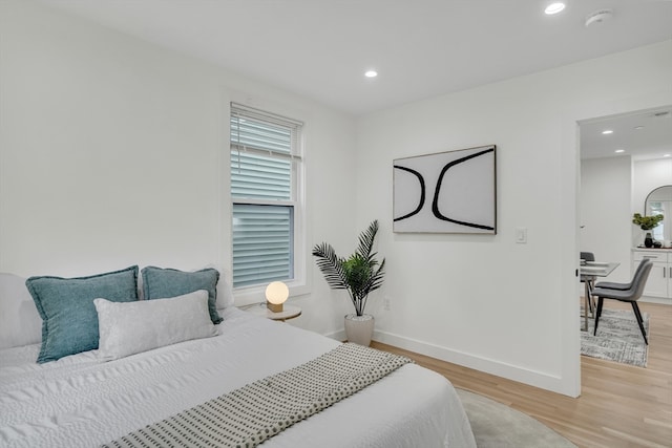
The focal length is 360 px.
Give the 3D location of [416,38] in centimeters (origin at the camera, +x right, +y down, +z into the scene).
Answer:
(52, -120, 230)

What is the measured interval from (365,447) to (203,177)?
2.19 metres

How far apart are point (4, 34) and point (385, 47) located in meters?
2.16

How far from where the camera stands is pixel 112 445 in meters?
0.99

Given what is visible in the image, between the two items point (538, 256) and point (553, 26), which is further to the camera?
point (538, 256)

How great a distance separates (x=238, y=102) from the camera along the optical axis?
114 inches

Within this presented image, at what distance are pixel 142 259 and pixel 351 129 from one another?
254 cm

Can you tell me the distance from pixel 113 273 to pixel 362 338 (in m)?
2.29

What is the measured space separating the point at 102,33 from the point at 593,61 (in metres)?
3.32

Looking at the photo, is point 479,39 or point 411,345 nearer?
point 479,39

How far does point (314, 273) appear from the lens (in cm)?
355

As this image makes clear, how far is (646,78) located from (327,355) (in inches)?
108

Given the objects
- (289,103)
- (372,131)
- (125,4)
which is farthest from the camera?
(372,131)

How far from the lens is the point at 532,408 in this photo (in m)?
2.46

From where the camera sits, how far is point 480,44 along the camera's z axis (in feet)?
7.79

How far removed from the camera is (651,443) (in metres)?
2.06

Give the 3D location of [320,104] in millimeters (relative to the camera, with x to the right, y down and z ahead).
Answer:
(-154, -1208, 3592)

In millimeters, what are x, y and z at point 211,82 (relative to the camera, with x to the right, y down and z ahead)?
(-952, -1084, 2723)

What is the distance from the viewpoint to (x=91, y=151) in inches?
84.6

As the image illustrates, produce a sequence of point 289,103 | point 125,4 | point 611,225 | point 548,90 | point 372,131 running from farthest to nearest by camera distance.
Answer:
1. point 611,225
2. point 372,131
3. point 289,103
4. point 548,90
5. point 125,4

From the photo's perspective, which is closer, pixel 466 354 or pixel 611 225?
pixel 466 354

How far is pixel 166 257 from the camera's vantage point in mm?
2447

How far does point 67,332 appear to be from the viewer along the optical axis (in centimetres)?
170
